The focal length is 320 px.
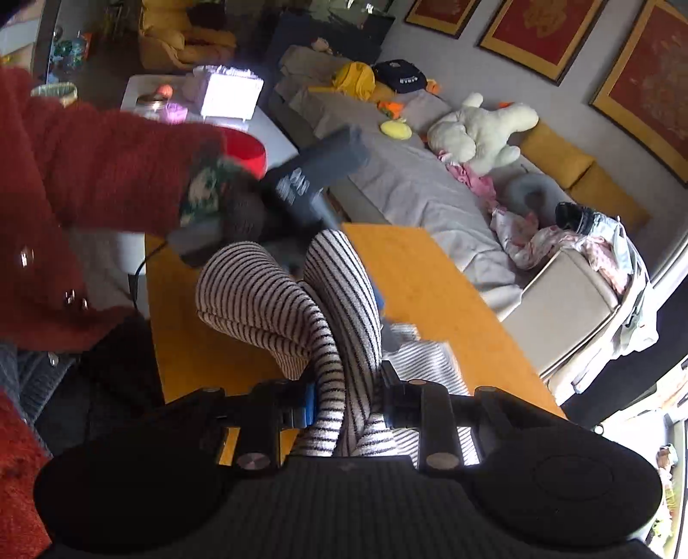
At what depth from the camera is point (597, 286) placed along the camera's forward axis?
66.3 centimetres

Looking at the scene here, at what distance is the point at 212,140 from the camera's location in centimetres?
23.6

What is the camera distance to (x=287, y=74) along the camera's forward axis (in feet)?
6.448

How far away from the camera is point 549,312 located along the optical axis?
0.776 metres

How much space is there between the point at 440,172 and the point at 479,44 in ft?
4.207

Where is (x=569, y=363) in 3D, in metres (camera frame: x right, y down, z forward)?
(0.685, 0.225, 0.799)

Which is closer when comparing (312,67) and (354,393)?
(354,393)

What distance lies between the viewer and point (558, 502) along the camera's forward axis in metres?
0.038

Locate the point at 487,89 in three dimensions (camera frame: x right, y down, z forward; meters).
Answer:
(0.898, -1.292, 1.616)

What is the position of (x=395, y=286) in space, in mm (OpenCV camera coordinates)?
(73, -7, 482)

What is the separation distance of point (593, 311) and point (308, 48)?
2.504 meters

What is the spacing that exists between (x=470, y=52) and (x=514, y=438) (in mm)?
2450

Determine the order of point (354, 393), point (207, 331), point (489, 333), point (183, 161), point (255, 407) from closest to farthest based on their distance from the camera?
point (255, 407) → point (354, 393) → point (183, 161) → point (207, 331) → point (489, 333)

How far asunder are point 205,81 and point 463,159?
121.8 centimetres

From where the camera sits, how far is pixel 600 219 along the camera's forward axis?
0.659 metres

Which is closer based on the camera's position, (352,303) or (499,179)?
(352,303)

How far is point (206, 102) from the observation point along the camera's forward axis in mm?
874

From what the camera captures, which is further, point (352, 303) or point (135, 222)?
point (135, 222)

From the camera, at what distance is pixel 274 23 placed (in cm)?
181.4

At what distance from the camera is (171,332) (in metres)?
0.281

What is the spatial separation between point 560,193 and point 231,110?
4.608ft

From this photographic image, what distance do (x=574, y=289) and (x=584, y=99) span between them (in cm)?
129.8

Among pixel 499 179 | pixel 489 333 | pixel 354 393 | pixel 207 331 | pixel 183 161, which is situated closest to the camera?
pixel 354 393
